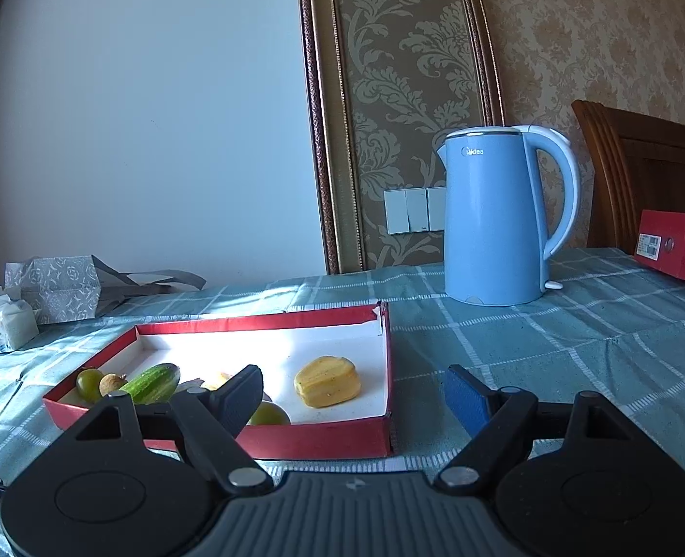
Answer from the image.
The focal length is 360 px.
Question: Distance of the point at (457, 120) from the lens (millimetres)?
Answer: 683 millimetres

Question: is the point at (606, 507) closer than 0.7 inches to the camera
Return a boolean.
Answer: False

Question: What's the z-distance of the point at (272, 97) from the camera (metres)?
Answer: 0.711 metres

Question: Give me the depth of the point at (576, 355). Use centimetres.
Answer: 28.0 centimetres

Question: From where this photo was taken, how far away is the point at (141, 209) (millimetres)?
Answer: 796 millimetres

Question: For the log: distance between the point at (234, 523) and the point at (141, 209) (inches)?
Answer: 36.2 inches

